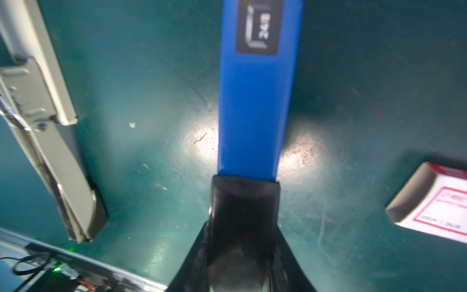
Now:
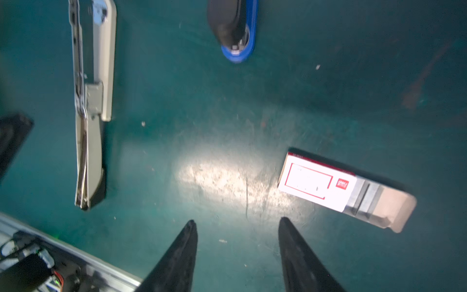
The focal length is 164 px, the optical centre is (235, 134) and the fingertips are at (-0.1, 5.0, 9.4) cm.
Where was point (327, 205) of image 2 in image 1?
out of view
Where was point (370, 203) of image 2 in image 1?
out of view
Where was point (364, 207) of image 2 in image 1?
out of view
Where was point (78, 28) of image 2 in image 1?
out of view
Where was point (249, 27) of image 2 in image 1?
out of view
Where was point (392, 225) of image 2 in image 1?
out of view
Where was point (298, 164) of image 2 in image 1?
[456, 188]
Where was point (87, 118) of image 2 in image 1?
[30, 130]
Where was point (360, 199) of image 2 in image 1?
out of view
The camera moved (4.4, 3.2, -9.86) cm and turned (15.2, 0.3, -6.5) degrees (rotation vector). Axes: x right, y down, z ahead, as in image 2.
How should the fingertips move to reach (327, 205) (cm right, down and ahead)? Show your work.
Same point in image 1: out of view, so can't triangulate
Estimated depth ≈ 17.3 cm
Right of the camera ≈ 9.7 cm
Down from the camera ≈ 7.0 cm
From the fingertips = (right, down, depth) - fingertips = (9.7, 7.0, 17.3) - (-0.1, 5.0, 9.4) = (9.8, 2.0, 7.9) cm
Is that point where the fingertips would close? no
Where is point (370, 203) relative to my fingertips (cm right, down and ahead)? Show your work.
Same point in image 1: out of view, so can't triangulate
Estimated depth ≈ 16.2 cm
Right of the camera ≈ 13.4 cm
Down from the camera ≈ 6.4 cm
From the fingertips = (right, down, depth) - fingertips = (13.4, 6.4, 16.2) - (-0.1, 5.0, 9.4) = (13.5, 1.4, 6.8) cm
Is that point where the fingertips would close? no
